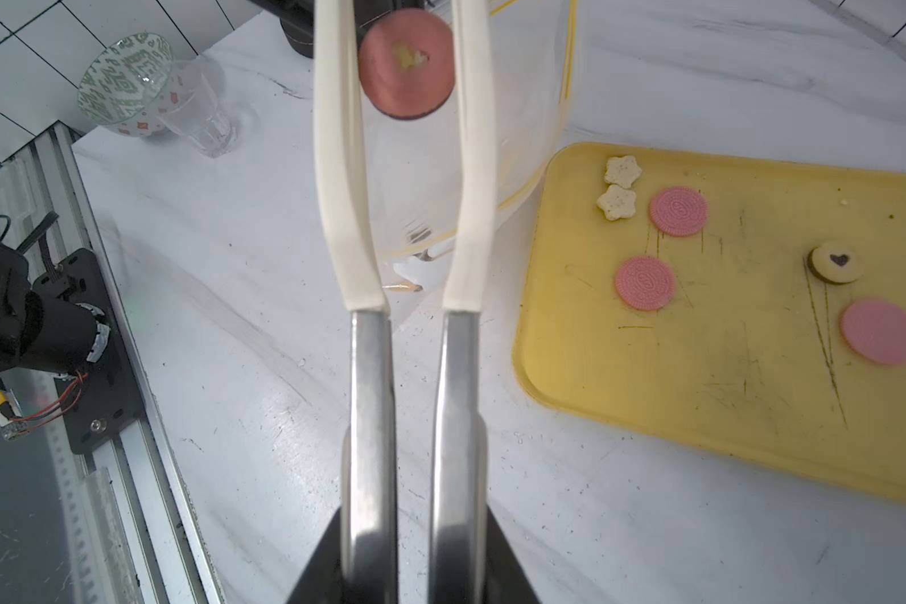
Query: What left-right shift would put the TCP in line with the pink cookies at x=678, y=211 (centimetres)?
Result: 21.5 centimetres right
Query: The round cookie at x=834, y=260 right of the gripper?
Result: yes
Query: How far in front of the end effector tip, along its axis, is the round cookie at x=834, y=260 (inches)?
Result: about 8.1 inches
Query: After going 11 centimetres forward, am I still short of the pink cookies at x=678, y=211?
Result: yes
